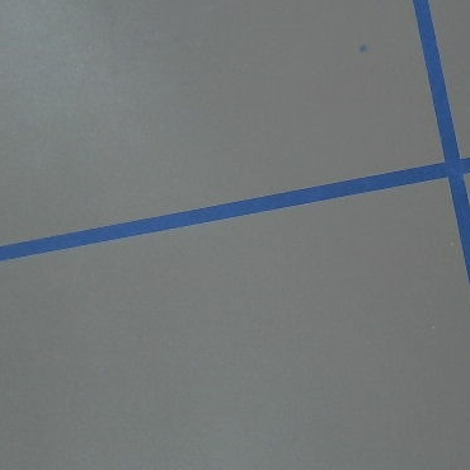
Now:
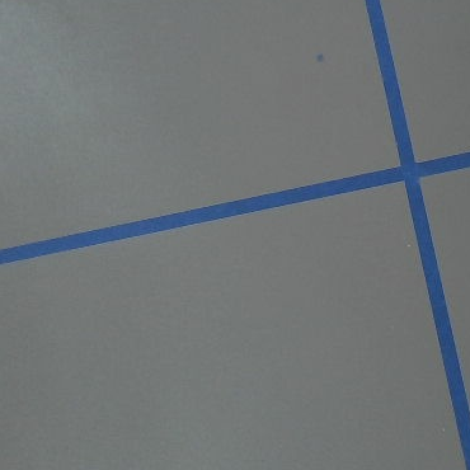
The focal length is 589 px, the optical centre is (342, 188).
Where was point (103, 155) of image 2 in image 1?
[141, 145]
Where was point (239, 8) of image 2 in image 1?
out of view
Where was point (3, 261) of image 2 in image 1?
[39, 250]
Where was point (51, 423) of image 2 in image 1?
[86, 415]
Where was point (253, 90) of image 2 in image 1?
[294, 82]
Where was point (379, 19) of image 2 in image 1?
[424, 10]
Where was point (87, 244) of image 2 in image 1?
[123, 235]
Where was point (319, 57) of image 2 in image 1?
[362, 49]
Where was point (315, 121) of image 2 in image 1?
[357, 114]
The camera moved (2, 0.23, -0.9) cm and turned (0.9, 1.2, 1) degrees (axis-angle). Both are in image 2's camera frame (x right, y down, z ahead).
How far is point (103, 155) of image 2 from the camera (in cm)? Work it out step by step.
In image 1: (141, 145)
Lens distortion: small
Corrected for the turn = (141, 145) rotated by (-0.9, -1.2, -1) degrees = (127, 158)
Disparity in x = 127 - 103 = 24 px
Pixels from centre = 127 - 342 = -215 px
Depth = (focal length * move right - pixels from centre * move ahead) / disparity = (589 * 2 - (-215) * (-0.9)) / 24 = (1178 - 193.5) / 24 = 984.5 / 24 = 41.0 cm
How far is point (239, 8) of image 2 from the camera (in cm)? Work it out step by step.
In image 1: out of view, so can't triangulate
Depth ~ 41.8 cm
